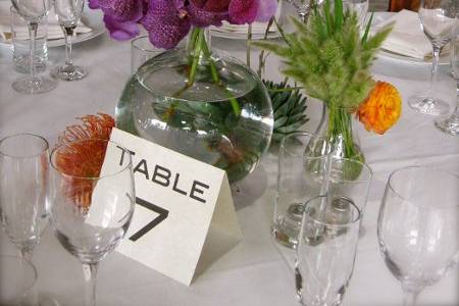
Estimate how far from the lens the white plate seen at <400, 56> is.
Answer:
167.6cm
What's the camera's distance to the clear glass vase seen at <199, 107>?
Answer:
120.0cm
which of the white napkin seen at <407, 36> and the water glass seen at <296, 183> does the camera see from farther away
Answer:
The white napkin
